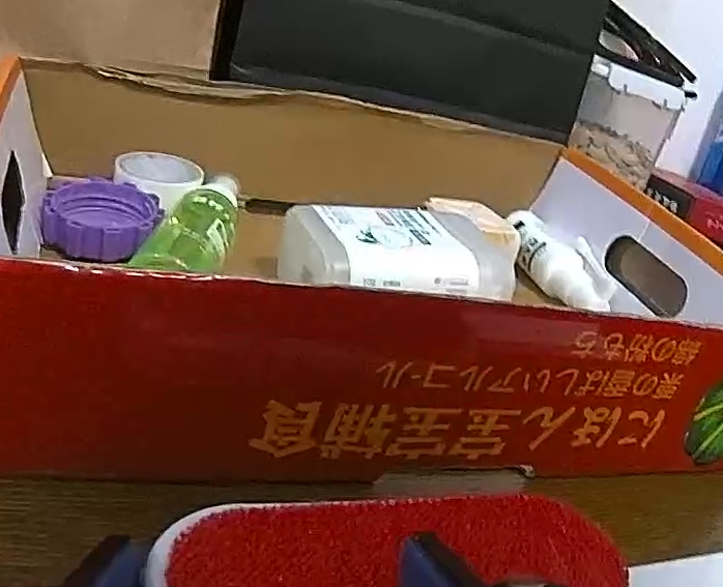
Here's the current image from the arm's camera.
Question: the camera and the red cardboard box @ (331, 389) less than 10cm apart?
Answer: nope

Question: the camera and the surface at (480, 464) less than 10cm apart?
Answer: nope

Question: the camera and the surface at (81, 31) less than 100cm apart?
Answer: yep

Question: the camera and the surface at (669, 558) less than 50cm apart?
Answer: yep

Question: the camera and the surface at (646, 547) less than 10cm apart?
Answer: nope

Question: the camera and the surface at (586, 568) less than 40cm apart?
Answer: yep

